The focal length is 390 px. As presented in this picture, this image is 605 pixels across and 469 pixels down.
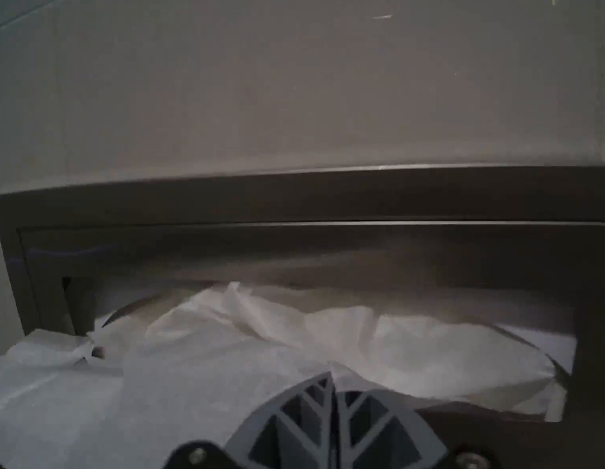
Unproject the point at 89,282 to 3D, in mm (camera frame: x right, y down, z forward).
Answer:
(-149, 32, 266)

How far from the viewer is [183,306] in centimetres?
22.7

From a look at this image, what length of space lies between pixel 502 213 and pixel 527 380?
93mm

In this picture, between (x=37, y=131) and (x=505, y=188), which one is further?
(x=37, y=131)

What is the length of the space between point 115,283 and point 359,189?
0.179 m

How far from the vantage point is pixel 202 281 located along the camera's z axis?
238 millimetres

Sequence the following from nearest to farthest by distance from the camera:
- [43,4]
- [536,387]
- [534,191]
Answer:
[534,191], [536,387], [43,4]

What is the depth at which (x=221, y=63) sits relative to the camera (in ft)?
0.672

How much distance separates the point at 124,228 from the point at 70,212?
44 millimetres

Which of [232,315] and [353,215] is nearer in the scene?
[353,215]

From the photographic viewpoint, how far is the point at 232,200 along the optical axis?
21.0 centimetres

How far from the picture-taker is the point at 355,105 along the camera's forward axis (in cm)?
18.9

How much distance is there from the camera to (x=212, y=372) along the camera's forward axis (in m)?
0.161

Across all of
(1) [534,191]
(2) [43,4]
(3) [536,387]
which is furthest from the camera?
(2) [43,4]

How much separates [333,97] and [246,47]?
5.2 cm

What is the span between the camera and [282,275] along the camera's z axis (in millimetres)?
210

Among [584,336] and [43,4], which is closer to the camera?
[584,336]

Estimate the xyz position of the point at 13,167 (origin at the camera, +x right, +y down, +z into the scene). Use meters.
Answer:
(-0.205, -0.050, 0.263)

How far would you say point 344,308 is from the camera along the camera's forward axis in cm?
21.3

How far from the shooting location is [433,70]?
0.175 meters

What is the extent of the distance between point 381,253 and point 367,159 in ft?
0.154

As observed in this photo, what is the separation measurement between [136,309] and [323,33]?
206 millimetres

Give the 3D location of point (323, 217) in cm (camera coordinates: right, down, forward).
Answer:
(1.0, -0.9, 19.7)
